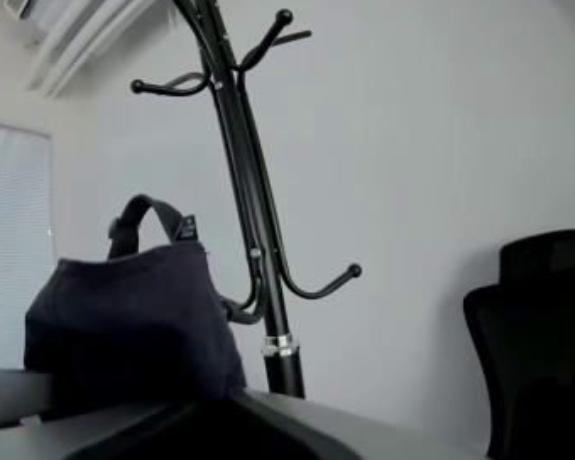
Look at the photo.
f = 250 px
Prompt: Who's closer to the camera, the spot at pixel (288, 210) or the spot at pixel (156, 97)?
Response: The spot at pixel (288, 210)

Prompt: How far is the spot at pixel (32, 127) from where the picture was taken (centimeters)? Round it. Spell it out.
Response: One hundred twenty-three centimetres

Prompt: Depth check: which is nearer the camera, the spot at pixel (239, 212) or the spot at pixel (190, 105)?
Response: The spot at pixel (239, 212)

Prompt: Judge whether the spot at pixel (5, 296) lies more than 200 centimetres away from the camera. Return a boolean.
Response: False

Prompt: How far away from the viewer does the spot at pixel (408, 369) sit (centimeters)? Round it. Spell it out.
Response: Eighty-two centimetres

